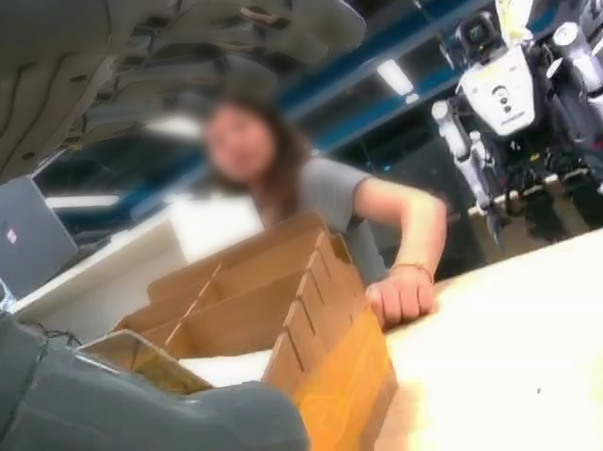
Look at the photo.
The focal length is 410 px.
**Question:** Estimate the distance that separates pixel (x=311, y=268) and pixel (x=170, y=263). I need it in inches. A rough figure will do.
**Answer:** 13 inches

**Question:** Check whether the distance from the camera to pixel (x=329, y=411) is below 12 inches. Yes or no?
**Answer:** Yes

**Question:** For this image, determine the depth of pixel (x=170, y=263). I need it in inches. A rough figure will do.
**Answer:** 20 inches

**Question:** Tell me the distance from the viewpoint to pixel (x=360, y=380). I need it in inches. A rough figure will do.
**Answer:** 9 inches

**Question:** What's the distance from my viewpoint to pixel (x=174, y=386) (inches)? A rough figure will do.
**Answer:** 7 inches

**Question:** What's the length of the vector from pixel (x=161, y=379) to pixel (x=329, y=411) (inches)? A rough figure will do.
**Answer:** 3 inches

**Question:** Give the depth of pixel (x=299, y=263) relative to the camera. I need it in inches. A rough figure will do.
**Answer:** 11 inches

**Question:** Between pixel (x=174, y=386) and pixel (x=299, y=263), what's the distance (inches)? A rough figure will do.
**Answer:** 5 inches

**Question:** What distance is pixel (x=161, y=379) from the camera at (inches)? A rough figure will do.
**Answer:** 6 inches

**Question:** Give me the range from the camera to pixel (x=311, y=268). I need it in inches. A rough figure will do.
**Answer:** 9 inches

